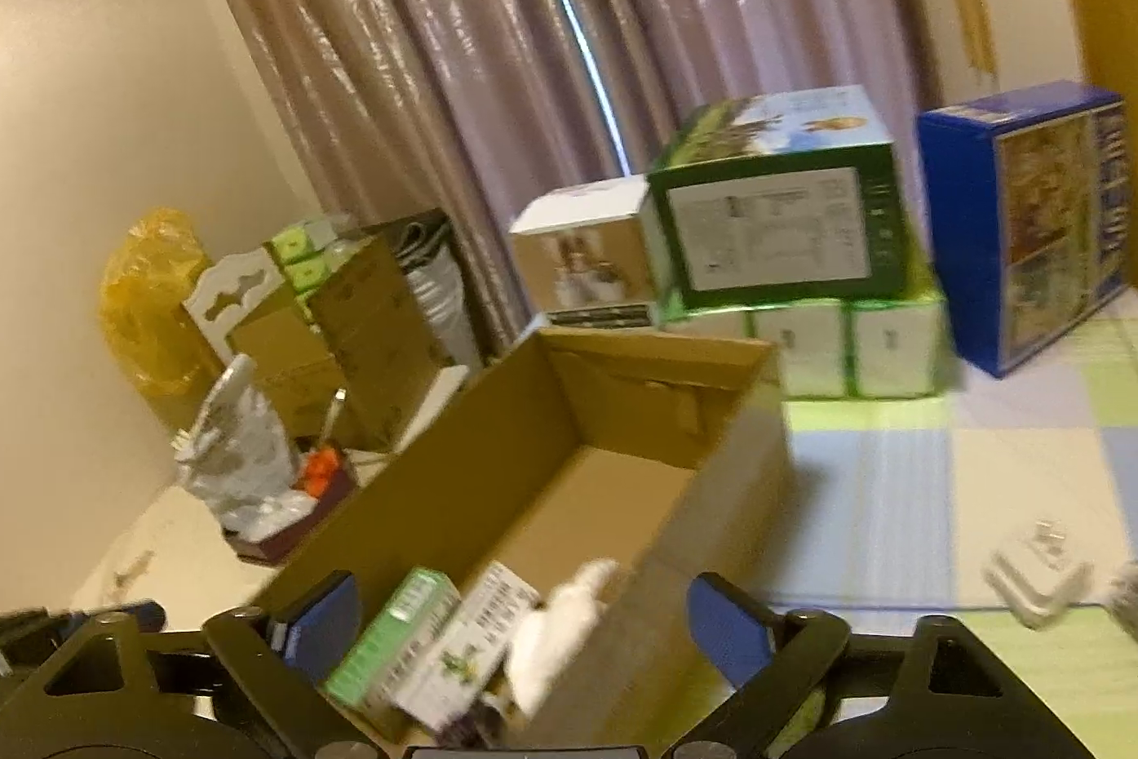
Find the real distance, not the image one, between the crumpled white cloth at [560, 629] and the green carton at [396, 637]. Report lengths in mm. That's roughly 110mm.
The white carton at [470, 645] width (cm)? Somewhere near 4cm.
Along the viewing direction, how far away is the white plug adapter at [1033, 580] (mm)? It's 262mm away.
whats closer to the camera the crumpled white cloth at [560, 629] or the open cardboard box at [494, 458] The nearer one is the crumpled white cloth.
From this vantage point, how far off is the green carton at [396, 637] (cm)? I'd estimate 38cm.
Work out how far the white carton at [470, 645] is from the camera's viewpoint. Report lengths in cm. Maybe 39cm.
